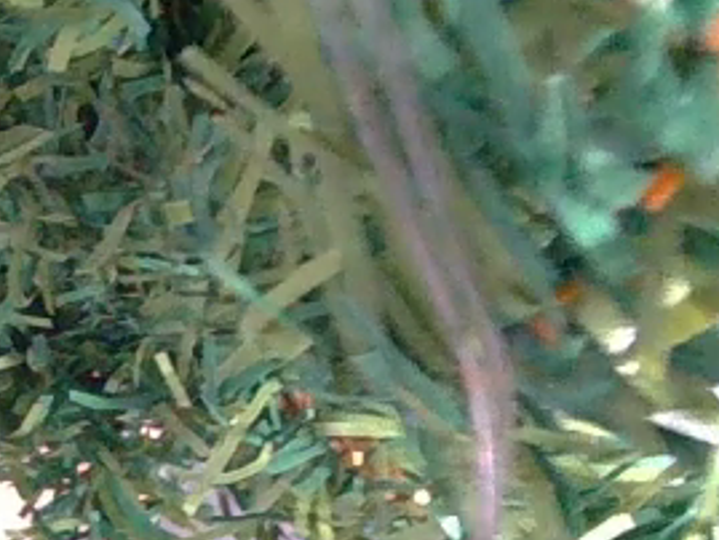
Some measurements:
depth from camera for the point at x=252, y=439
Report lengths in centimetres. Approximately 13.5 cm
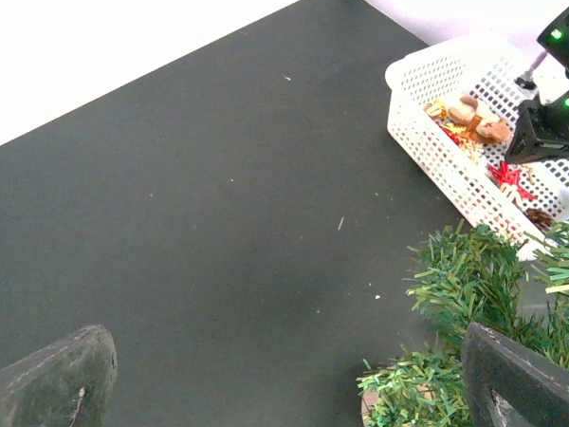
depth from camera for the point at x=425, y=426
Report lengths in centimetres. Approximately 19.5 cm
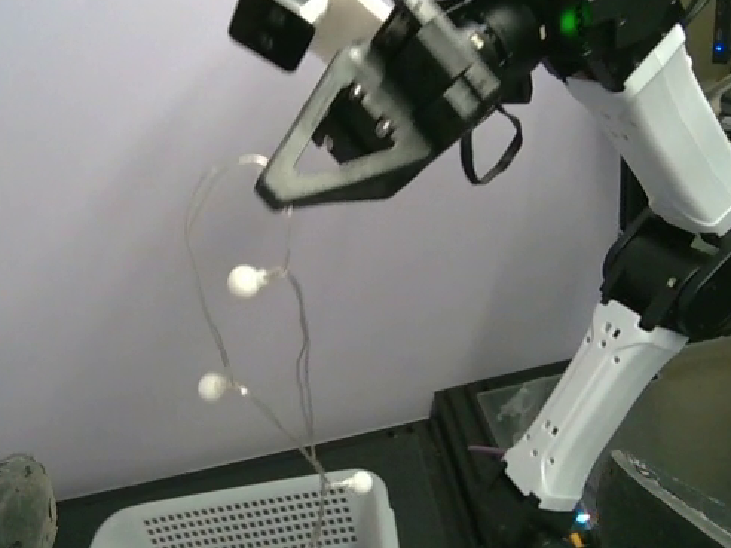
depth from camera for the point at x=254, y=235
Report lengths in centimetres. Approximately 74.2 cm
